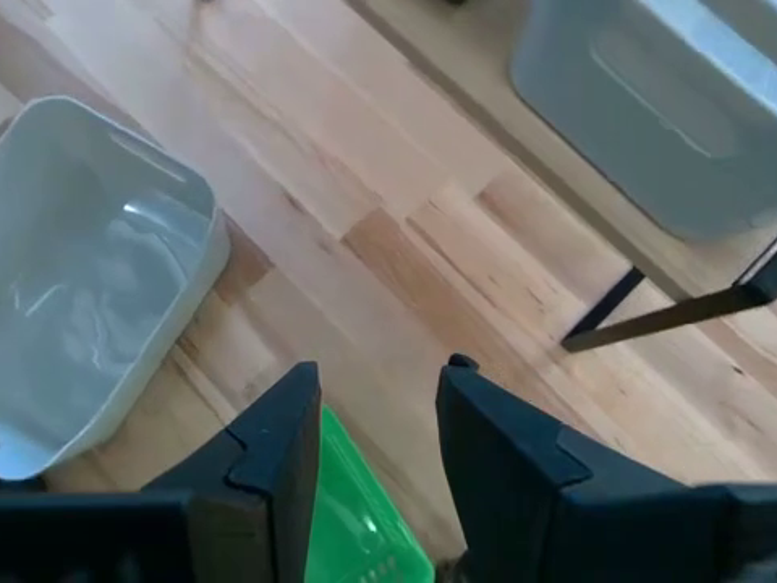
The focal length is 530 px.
Moving the green basket near 363,527 so it sits at the shelved grey basket near 679,73: farther from the camera, or closer to the camera? Answer in JSON. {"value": "closer"}
What's the horizontal direction, as seen in this image, that the loose grey basket near 49,342 should be moved to line up with the gripper? Answer in JSON. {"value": "right"}
Destination is the black shelf leg near 692,306. Moving the loose grey basket near 49,342 there: closer to the camera or farther from the camera? Answer in JSON. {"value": "closer"}
left or right: which way does the shelved grey basket near 679,73 go to reach the loose grey basket near 49,342? Answer in JSON. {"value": "left"}
When the shelved grey basket near 679,73 is moved to the loose grey basket near 49,342, is the motion up or down in the image? Answer in JSON. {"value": "down"}
Compared with the black shelf leg near 692,306, is the shelved grey basket near 679,73 down or up in the picture? Answer in JSON. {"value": "up"}
To end up at the loose grey basket near 49,342, should the black shelf leg near 692,306 be nudged left or right? Answer in JSON. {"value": "left"}
